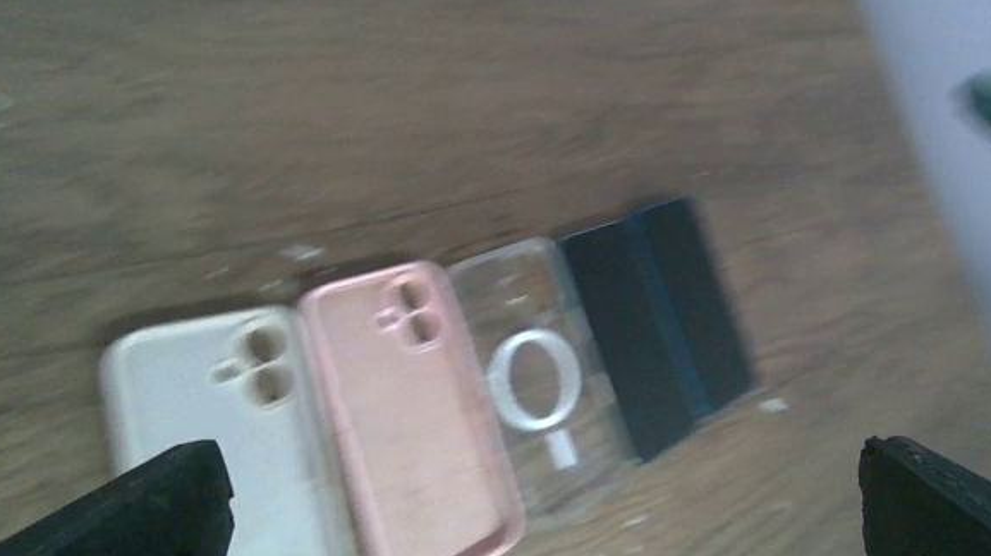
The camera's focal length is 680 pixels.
### how far r the fingers from the phone at (x=433, y=491)
Give it in inches. Reply in plain English.
The gap is 10.5 inches.

### How far does the hand need to go straight ahead to be even with the case at (x=552, y=393) (inches)? Reply in plain English.
Estimated 9.9 inches.

